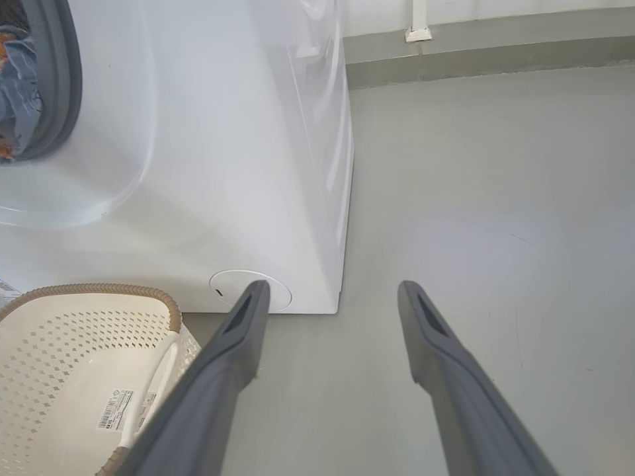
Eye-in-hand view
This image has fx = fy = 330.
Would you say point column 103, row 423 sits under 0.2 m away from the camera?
no
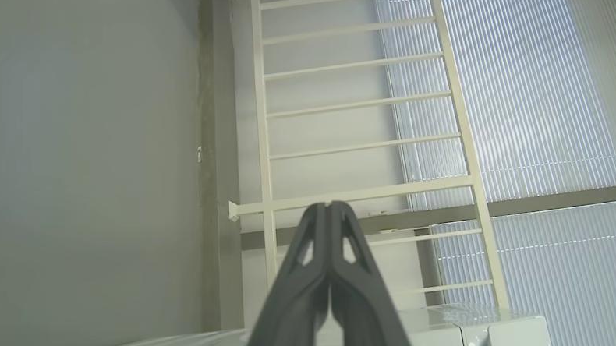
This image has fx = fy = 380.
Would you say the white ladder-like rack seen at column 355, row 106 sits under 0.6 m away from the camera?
no
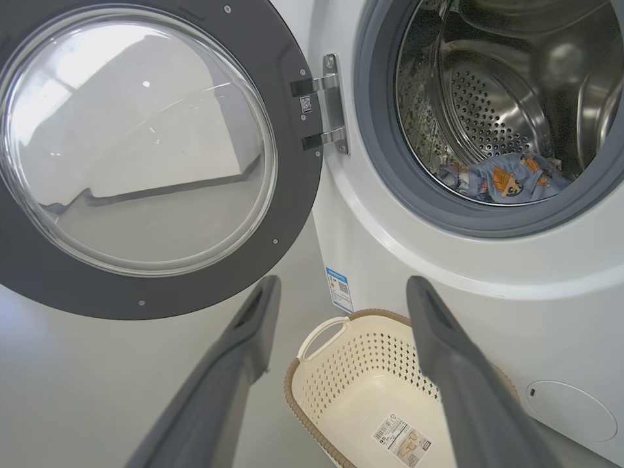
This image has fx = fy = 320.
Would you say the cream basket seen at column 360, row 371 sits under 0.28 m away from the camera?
no
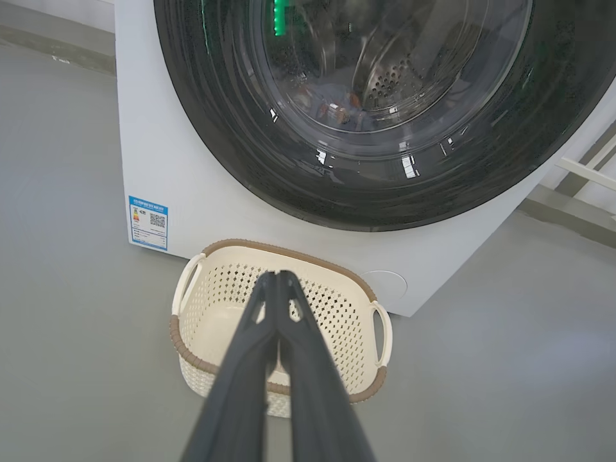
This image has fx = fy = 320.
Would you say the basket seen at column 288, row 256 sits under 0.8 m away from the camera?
yes
